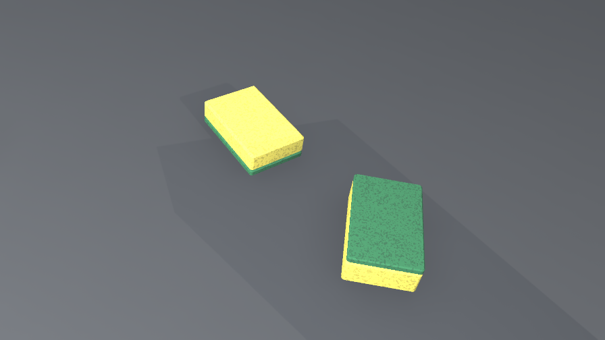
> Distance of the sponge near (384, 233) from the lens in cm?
43.6 centimeters
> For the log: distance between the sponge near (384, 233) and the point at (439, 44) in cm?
35.1 centimeters
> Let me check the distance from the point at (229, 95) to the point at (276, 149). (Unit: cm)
8.2 centimeters
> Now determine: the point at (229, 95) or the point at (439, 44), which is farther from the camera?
the point at (439, 44)
